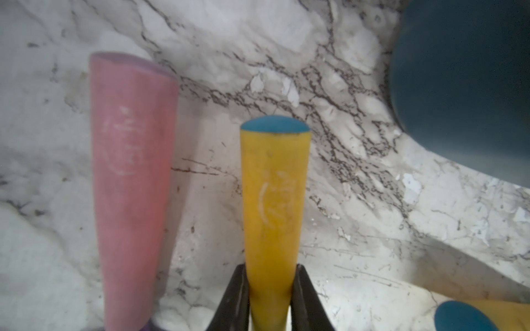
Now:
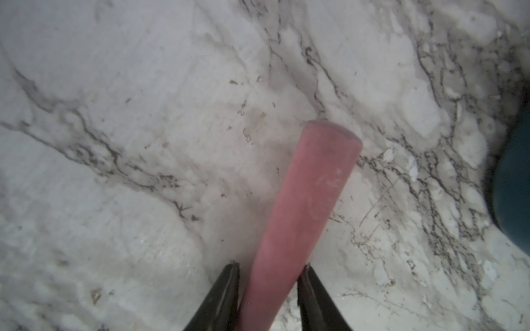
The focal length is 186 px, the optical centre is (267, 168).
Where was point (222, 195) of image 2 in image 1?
[64, 180]
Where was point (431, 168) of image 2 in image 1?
[314, 87]
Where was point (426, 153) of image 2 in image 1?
[303, 70]
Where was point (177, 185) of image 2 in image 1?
[5, 182]
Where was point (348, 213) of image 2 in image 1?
[223, 162]
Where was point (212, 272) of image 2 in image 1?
[81, 264]
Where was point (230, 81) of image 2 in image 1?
[28, 45]
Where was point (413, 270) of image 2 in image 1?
[320, 204]
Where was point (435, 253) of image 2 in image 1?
[341, 181]
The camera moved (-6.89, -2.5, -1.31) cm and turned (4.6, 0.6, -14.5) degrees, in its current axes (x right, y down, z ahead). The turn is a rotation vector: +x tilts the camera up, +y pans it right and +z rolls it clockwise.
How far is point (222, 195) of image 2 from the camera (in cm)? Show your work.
In image 1: (64, 180)
Lens distortion: small
Corrected for the turn = (64, 180) rotated by (-4.6, -0.6, 14.5) degrees = (62, 143)
Parallax in x = 62 - 222 = -160 px
Pixels from centre = 62 - 267 = -205 px
Depth = (focal length * move right - pixels from centre * move ahead) / parallax = (186 * (-6.89) - (-205) * (-1.31)) / (-160) = (-1281.54 - 268.55) / (-160) = -1550.09 / (-160) = 9.7 cm
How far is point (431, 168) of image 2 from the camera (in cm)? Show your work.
In image 1: (314, 87)
Lens distortion: small
Corrected for the turn = (314, 87) rotated by (-4.6, -0.6, 14.5) degrees = (327, 118)
Parallax in x = 327 - 431 = -104 px
Pixels from centre = 327 - 267 = 60 px
Depth = (focal length * move right - pixels from centre * move ahead) / parallax = (186 * (-6.89) - 60 * (-1.31)) / (-104) = (-1281.54 - (-78.6)) / (-104) = -1202.94 / (-104) = 11.6 cm
